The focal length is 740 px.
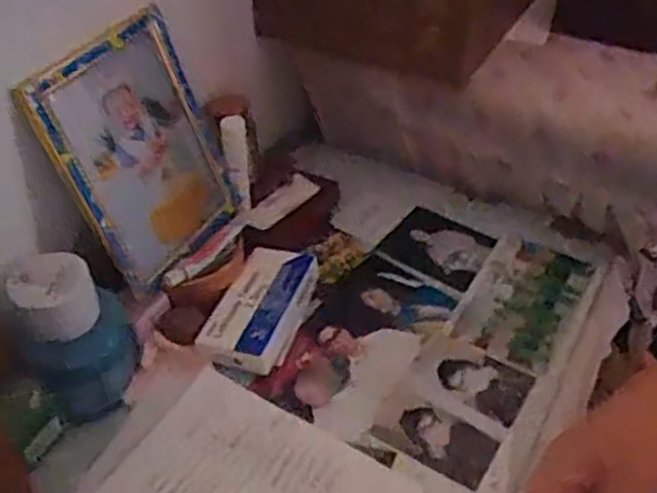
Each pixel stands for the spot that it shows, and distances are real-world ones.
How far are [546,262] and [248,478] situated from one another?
0.342 metres

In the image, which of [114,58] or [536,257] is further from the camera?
[536,257]

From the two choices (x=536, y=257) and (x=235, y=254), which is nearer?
(x=235, y=254)

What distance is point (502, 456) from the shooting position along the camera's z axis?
54.1cm

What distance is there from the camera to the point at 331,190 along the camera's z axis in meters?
0.738

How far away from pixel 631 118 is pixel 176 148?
0.385 meters

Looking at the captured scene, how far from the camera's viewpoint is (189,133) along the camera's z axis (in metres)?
0.625

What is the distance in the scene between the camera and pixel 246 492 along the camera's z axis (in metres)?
0.516

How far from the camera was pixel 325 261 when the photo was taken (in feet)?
2.261

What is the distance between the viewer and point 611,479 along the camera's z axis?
15.46 inches

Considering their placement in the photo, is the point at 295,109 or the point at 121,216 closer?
the point at 121,216

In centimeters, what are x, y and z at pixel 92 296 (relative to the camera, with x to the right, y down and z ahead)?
(-17.1, 3.6, 52.9)

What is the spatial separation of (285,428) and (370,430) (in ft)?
0.211

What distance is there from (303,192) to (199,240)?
13.6cm

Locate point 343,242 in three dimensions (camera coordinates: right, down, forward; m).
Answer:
(0.014, -0.004, 0.710)

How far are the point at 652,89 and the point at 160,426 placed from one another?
50.3cm

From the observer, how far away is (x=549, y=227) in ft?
2.382

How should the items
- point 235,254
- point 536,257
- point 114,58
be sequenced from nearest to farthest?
point 114,58 < point 235,254 < point 536,257

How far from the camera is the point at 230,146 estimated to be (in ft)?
2.163

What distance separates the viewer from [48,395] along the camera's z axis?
1.725 ft

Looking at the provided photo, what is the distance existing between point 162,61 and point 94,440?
302 millimetres

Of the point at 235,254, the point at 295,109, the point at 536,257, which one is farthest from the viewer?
the point at 295,109

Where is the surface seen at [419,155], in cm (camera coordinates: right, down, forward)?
(9.4, -9.5, 76.9)
